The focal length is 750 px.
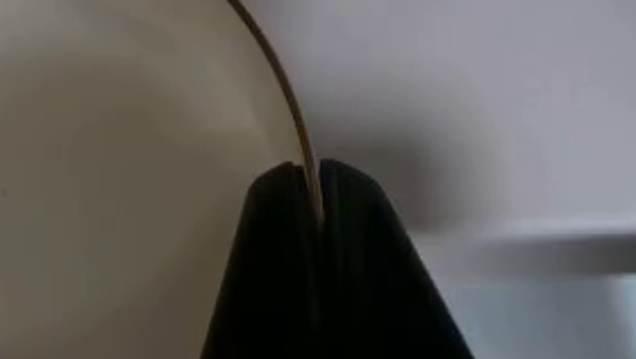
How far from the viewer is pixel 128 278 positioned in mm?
159

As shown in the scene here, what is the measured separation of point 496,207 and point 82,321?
0.097 meters

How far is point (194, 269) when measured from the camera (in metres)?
0.155

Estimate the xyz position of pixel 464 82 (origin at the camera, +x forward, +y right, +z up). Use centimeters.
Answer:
(18.1, 3.4, 2.3)

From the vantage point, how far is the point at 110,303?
160 mm

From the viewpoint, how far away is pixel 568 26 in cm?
17.9

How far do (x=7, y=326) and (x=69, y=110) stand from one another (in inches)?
2.03

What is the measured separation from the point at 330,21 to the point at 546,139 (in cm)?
6.0

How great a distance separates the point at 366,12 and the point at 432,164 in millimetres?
42

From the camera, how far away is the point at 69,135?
0.163 metres

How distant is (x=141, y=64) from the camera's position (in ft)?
0.520

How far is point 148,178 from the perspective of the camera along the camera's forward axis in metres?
0.159

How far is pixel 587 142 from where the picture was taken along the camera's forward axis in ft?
0.568

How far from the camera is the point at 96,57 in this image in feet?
0.526

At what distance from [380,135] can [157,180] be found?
0.056m

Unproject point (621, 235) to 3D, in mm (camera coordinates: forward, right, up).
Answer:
(170, 67, -13)

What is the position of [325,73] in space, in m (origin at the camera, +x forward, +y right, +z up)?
(0.187, 0.002, 0.026)
